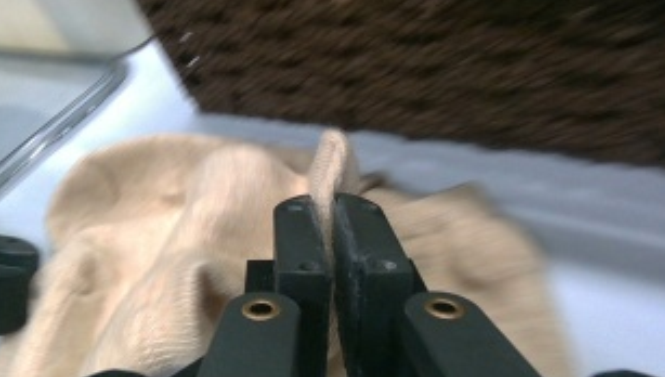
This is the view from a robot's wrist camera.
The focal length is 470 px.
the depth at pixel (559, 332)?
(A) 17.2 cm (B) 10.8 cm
(B) 10.8 cm
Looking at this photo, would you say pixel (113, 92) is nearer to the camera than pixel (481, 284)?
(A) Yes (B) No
(B) No
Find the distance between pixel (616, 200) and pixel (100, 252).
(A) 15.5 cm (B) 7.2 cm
(A) 15.5 cm
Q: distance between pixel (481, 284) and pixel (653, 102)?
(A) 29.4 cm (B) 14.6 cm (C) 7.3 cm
(C) 7.3 cm
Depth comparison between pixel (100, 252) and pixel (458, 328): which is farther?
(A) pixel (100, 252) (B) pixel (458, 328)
(A) pixel (100, 252)
